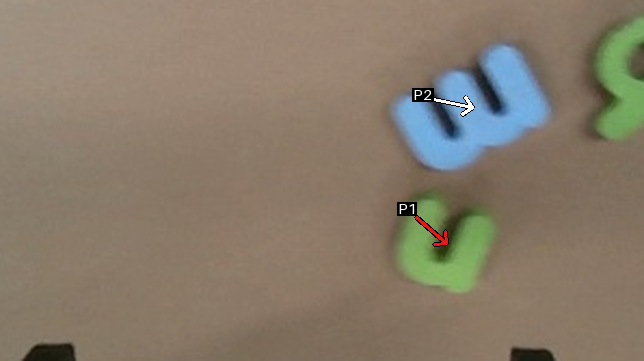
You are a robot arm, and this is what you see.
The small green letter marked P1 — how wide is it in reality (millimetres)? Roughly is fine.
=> approximately 26mm
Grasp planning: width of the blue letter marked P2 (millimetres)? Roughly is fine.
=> approximately 24mm
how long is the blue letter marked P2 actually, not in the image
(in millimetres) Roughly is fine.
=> approximately 39mm
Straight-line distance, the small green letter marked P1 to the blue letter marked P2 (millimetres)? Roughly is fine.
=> approximately 43mm
